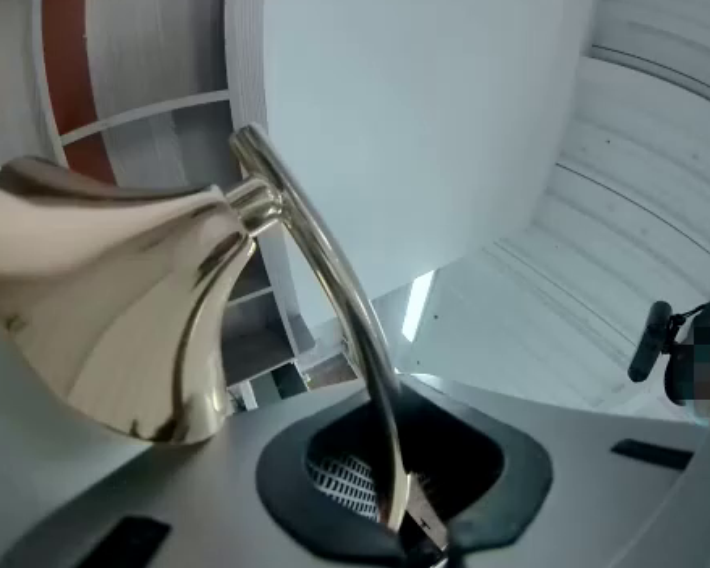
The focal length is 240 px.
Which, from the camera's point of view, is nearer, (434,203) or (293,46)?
(293,46)

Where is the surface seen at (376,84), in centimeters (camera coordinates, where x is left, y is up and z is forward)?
(-3.2, 40.2, 40.1)

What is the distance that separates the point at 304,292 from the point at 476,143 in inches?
27.49

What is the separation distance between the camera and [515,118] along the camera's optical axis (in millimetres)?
625

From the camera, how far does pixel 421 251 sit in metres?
0.84

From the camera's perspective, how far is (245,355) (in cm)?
62.2

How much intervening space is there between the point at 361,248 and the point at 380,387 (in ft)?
2.05

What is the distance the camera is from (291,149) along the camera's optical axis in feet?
1.40

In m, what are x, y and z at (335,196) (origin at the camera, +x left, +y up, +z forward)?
(0.048, 0.202, 0.546)

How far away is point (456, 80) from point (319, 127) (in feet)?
1.27

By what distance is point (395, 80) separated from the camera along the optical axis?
1.337ft

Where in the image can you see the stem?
(351, 321)

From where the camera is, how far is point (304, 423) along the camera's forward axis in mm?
76

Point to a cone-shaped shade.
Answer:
(110, 309)

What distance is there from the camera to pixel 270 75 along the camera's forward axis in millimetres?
315

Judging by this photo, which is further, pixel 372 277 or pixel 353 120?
pixel 372 277

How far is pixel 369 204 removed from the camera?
1.998 ft

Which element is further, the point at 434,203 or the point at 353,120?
the point at 434,203

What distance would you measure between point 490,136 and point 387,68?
45.9cm
